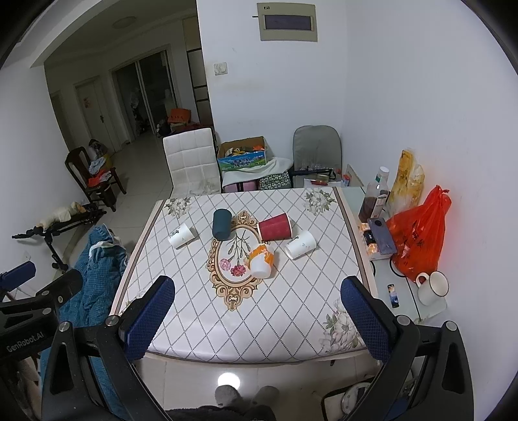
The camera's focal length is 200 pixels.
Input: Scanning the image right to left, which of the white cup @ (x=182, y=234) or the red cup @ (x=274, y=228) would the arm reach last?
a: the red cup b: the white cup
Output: b: the white cup
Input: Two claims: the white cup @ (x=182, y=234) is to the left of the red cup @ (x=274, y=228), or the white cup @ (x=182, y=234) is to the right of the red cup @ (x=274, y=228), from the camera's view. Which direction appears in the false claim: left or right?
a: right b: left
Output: a: right
